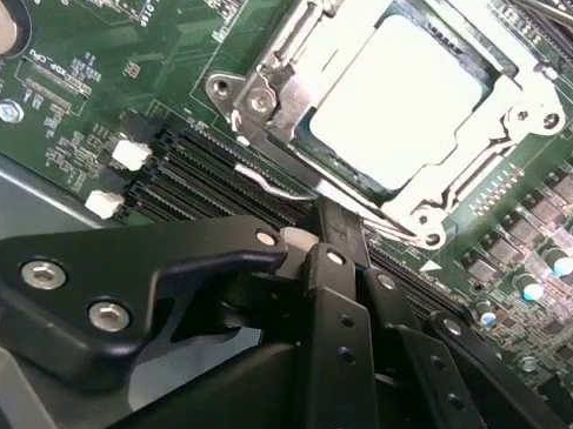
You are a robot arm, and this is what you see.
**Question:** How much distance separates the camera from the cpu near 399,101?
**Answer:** 14.5 cm

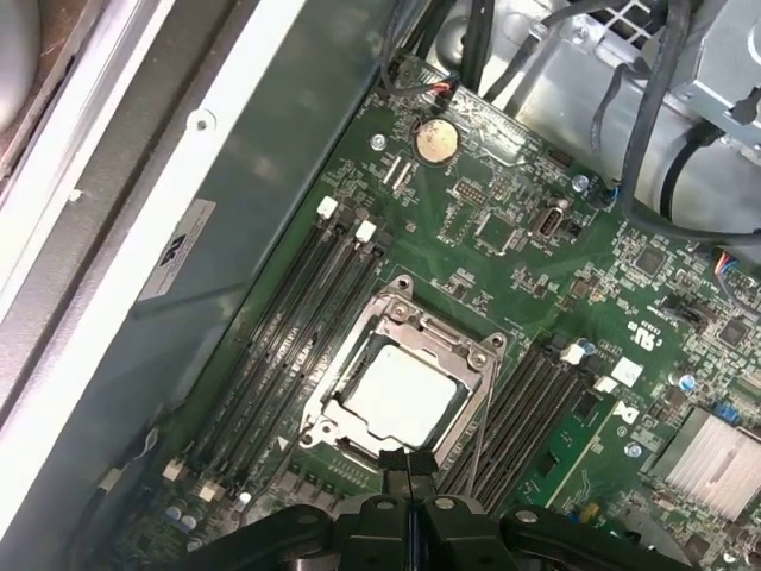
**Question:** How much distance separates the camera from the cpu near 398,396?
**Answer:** 23.5 cm

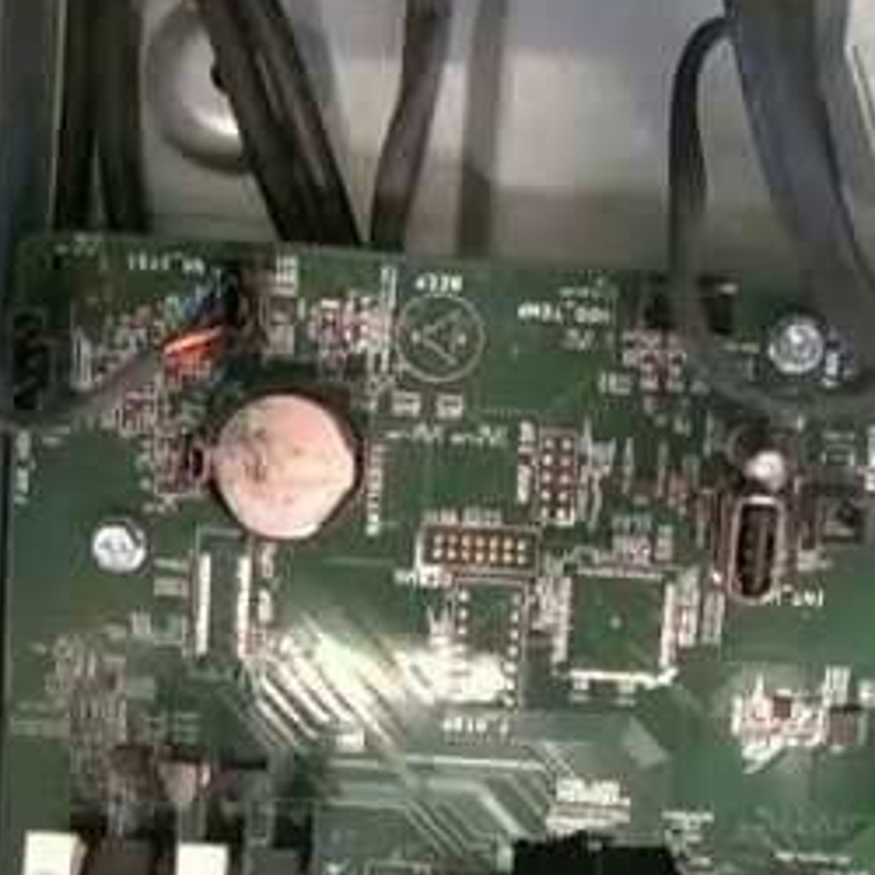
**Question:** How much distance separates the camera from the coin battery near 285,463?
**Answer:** 19.4 cm

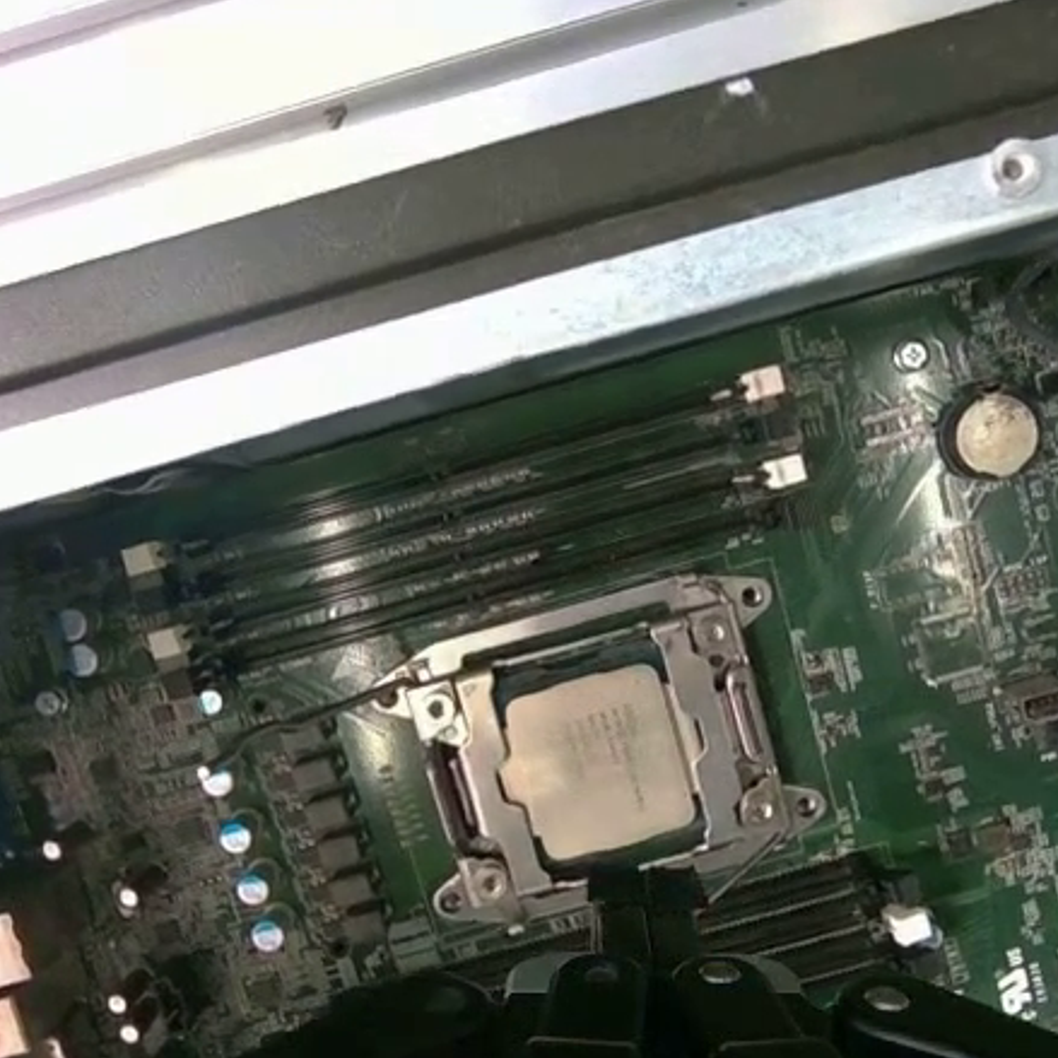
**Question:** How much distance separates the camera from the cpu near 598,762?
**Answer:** 23.5 cm

